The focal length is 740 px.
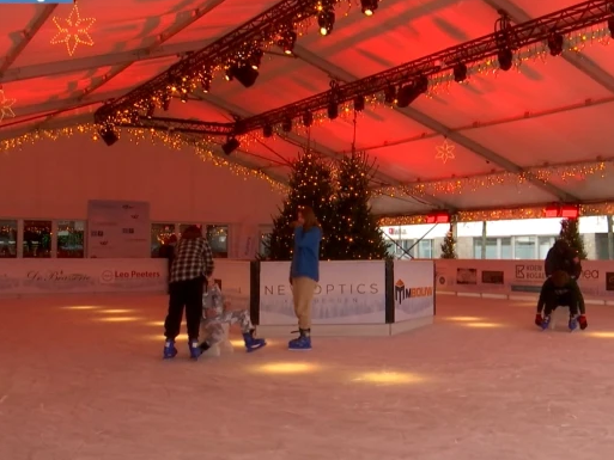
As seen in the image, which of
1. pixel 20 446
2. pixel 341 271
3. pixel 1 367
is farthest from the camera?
pixel 341 271

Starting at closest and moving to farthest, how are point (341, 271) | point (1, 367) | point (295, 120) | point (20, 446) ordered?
1. point (20, 446)
2. point (1, 367)
3. point (341, 271)
4. point (295, 120)

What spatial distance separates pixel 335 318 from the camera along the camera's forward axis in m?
9.48

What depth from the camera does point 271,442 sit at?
13.2ft

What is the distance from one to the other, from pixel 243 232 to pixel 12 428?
20.1 m

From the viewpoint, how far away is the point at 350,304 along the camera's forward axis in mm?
9500

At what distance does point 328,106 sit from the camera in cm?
1632

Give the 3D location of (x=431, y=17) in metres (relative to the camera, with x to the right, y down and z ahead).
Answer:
(2.06, -3.53, 12.16)

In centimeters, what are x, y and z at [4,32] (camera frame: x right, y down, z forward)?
(-382, -250, 946)

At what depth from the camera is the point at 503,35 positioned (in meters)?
11.4

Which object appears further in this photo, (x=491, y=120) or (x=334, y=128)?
(x=334, y=128)

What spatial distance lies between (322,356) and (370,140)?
509 inches

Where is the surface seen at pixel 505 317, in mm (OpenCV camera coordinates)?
(3306, 1453, 12273)

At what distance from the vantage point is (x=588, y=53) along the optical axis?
1238 cm

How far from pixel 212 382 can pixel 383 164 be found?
16104mm

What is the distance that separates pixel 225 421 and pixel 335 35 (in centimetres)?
1039

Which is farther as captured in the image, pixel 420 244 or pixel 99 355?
pixel 420 244

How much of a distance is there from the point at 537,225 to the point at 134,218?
12707mm

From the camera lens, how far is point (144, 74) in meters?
15.8

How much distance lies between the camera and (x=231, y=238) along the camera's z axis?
79.9 ft

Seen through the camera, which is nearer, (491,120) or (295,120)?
(491,120)

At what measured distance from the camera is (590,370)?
21.2 ft

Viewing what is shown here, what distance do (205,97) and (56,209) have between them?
18.3 feet
